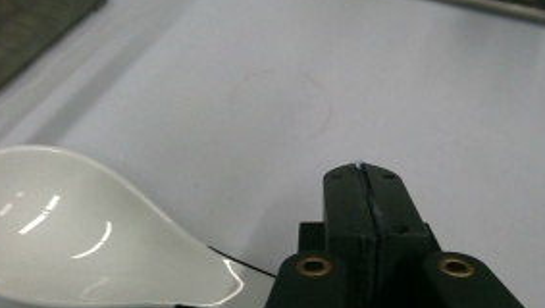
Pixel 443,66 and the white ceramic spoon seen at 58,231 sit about 16.0 centimetres from each other.
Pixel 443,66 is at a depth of 17.9 centimetres.
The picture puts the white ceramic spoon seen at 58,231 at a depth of 13.1 centimetres.
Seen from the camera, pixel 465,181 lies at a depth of 14.6 centimetres.
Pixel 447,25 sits 19.4 centimetres from the camera.
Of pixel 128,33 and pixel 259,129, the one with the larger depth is pixel 128,33.
